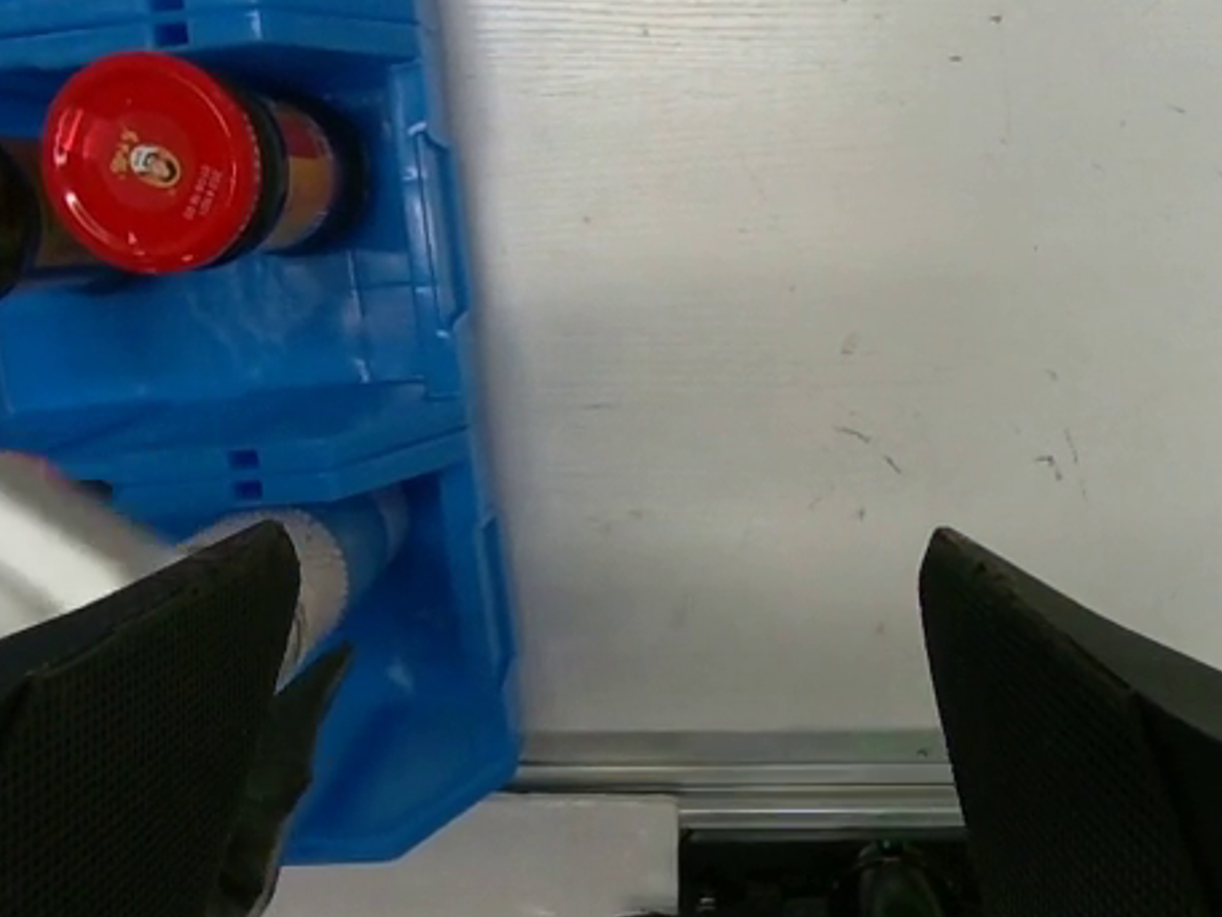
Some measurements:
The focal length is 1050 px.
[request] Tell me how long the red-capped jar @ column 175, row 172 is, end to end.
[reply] I'd guess 4.2in.
